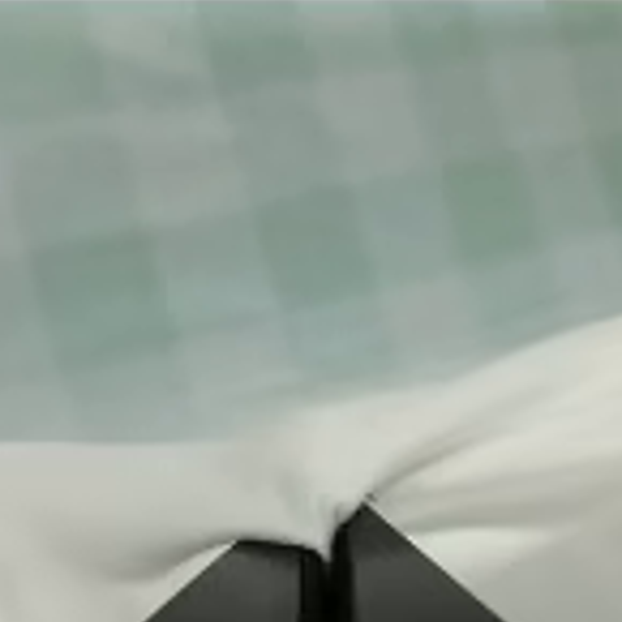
**What's the 3D distance point (238, 392) to point (383, 233)?**
Taking depth into account, point (238, 392) and point (383, 233) are 82mm apart.

**the depth at point (238, 392)?**
Point (238, 392) appears at a camera distance of 335mm.

**Tell me the depth offset from point (70, 371) to point (383, 233).**
Point (383, 233) is more remote from the camera than point (70, 371) by 55mm.

**What depth would a depth sensor at the camera report for point (564, 268)?**
From the viewpoint of this photo, point (564, 268) is 402mm away.

**What is the distance between the camera and point (598, 66)?**
Point (598, 66) lies at roughly 430mm from the camera.

**What distance separates point (208, 242) from the camera?**
From the lens, point (208, 242) is about 345mm away.

**Depth reading at point (508, 289)?**
The camera's distance to point (508, 289) comes out to 389mm.

